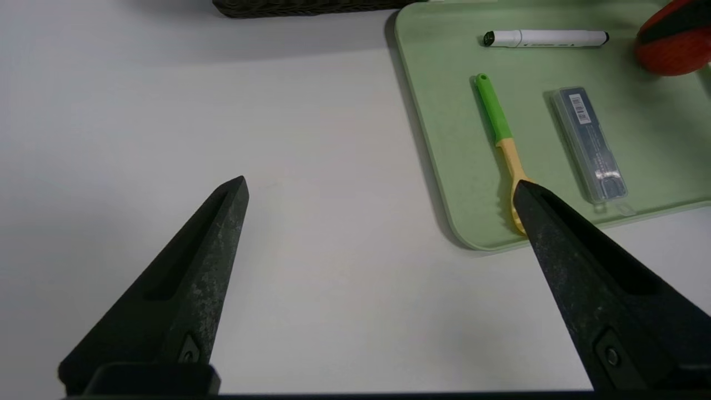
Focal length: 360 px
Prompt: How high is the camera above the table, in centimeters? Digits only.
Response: 30.0

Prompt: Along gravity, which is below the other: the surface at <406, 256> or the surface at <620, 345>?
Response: surface at <406, 256>

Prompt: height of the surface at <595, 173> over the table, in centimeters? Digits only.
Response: 1.6

